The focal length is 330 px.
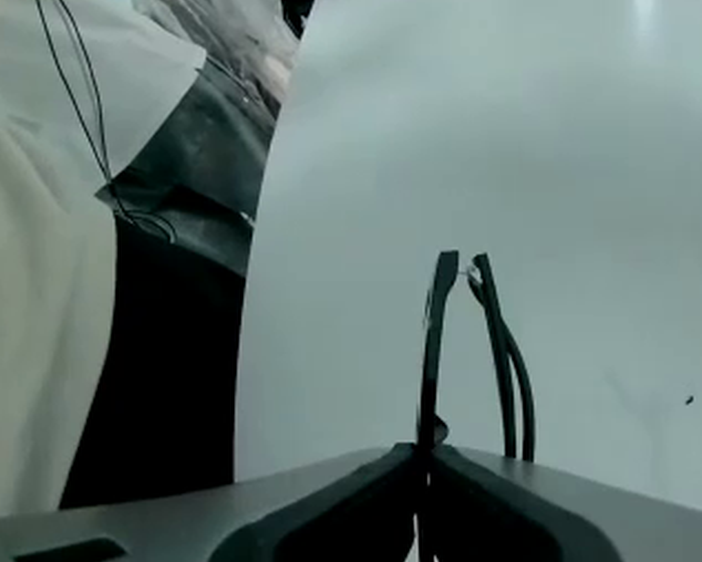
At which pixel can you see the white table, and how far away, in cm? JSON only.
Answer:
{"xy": [683, 133], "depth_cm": 16.6}

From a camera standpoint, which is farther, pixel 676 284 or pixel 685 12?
pixel 685 12

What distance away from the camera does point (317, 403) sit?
9.35 inches

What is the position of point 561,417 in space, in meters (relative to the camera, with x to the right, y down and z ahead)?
(0.115, 0.078, 0.155)

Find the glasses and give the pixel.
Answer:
(499,344)

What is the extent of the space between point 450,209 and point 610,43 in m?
0.257

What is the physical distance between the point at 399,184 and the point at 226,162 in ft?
1.494

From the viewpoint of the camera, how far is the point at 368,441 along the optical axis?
207mm

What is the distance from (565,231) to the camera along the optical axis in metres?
0.192

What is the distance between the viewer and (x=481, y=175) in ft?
0.794

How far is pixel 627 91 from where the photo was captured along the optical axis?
0.202m

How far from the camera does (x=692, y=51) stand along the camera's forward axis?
179 millimetres

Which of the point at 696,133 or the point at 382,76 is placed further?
the point at 382,76

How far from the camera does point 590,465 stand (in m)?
0.137

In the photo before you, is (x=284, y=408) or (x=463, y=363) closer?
(x=463, y=363)

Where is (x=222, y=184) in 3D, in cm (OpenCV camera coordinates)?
(-24.9, -18.2, 63.0)

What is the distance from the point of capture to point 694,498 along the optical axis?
0.098m

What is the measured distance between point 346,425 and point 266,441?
73mm

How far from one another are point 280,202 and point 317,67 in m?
0.256
